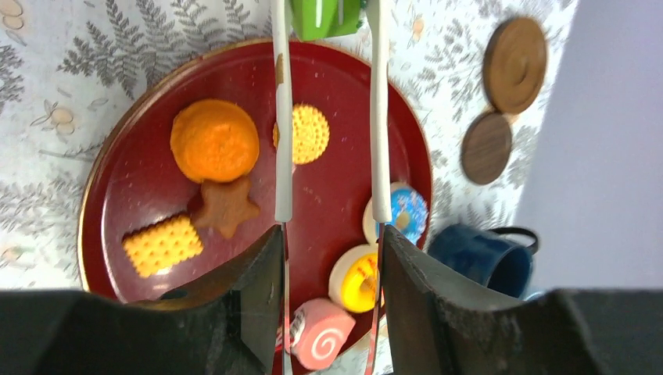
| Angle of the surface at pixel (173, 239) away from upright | 83° |
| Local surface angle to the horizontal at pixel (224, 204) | 2° |
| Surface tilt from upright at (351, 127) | 89° |
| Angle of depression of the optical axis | 57° |
